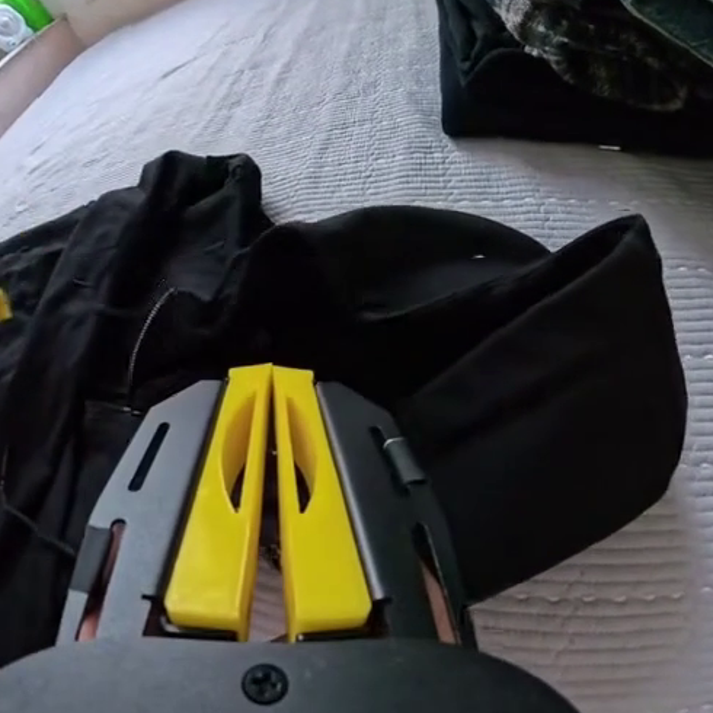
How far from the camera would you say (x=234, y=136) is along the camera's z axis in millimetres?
479

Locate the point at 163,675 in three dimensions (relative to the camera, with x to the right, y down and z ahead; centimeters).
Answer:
(-2.3, 4.2, 3.9)

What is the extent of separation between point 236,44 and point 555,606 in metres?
1.01

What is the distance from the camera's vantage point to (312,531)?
0.07 m

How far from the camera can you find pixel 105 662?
0.04 meters

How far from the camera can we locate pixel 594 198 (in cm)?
29.7

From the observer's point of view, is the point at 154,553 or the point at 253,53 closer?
the point at 154,553

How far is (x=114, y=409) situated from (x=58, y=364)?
0.08 meters

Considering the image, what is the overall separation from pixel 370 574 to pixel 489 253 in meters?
0.20

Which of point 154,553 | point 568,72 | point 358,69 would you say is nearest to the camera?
point 154,553

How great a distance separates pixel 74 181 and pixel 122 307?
1.583ft

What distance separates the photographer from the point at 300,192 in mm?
376

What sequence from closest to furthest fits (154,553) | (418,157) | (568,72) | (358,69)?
(154,553) < (568,72) < (418,157) < (358,69)

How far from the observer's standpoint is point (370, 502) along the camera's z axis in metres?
0.08

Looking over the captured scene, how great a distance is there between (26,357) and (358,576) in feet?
1.23

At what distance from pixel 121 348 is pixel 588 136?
1.484ft

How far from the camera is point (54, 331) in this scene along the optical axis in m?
0.30

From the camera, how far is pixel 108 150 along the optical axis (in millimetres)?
596

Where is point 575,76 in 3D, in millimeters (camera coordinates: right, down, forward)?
(187, -219, 264)

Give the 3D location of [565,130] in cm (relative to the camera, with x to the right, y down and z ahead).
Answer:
(19.7, -19.9, 31.7)

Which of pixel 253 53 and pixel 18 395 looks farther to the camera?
pixel 253 53

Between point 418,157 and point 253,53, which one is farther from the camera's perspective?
point 253,53

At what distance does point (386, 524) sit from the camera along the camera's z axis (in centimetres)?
7.3
